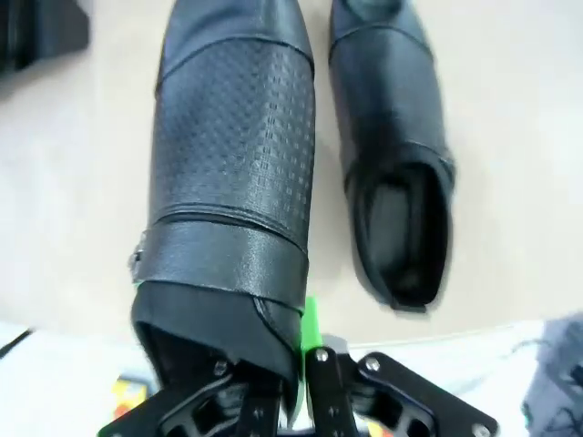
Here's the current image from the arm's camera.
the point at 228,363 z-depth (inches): 3.8
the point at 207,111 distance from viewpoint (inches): 4.3
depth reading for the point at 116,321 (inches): 14.4
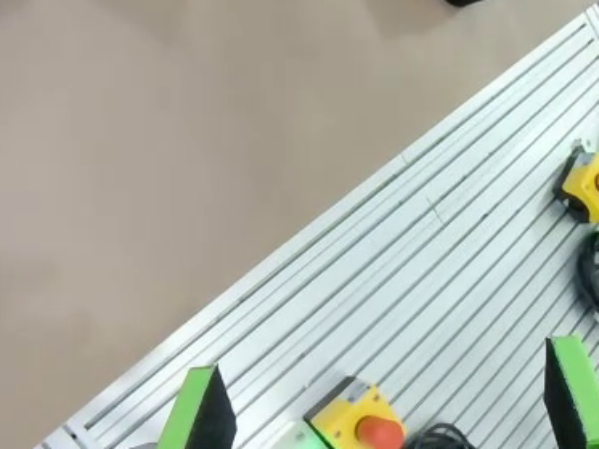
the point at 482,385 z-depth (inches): 28.7
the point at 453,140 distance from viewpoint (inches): 28.5
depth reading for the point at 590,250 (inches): 31.3
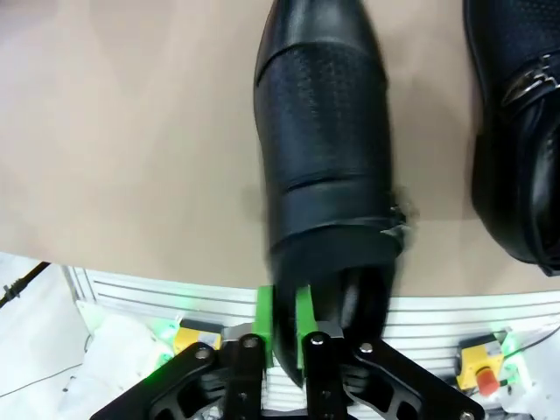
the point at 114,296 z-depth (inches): 20.6
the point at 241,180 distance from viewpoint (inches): 9.7
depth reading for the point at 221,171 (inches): 9.7
